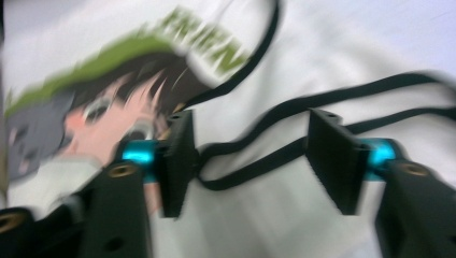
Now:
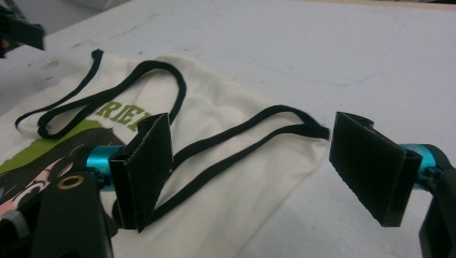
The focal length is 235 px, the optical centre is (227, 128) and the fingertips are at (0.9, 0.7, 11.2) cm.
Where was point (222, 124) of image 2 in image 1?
[331, 80]
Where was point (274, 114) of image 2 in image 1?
[413, 85]
